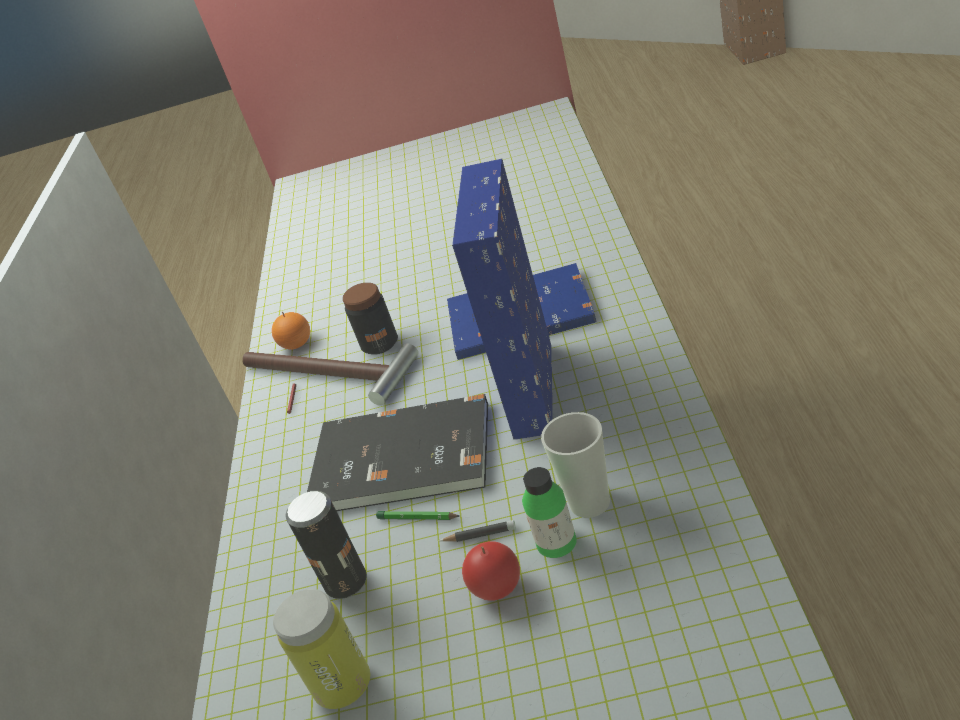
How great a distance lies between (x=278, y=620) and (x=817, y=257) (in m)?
2.413

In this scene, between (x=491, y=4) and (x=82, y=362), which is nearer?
(x=82, y=362)

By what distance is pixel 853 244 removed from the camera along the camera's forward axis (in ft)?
9.780

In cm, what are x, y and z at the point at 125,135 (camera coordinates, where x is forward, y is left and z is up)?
(543.5, 196.6, 124.5)

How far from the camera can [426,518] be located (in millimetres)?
1207

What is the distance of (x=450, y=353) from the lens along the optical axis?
1.473 metres

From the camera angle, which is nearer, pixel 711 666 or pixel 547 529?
pixel 711 666

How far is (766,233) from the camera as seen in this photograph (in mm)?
3142

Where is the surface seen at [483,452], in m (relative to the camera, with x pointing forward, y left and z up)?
(1.270, -0.005, -0.120)

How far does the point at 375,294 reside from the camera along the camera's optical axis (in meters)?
1.467

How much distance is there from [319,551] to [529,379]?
1.090 ft

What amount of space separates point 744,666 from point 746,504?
0.210m

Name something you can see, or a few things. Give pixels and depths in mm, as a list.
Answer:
- book [403,453]: 1292 mm
- bottle [548,514]: 1071 mm

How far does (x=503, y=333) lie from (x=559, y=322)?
0.273 metres

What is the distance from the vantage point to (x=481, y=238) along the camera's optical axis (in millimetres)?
1100

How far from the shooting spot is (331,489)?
1.272 metres

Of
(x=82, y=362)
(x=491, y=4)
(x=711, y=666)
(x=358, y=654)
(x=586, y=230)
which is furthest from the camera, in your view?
(x=491, y=4)

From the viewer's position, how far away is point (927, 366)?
98.48 inches
